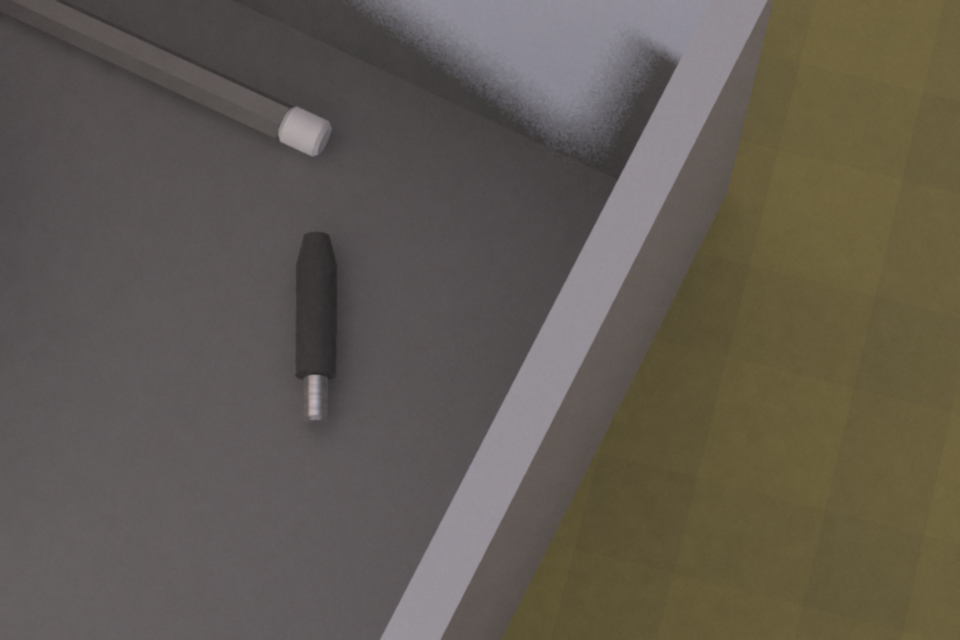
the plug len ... 4.5 cm.
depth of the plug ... 68.8 cm.
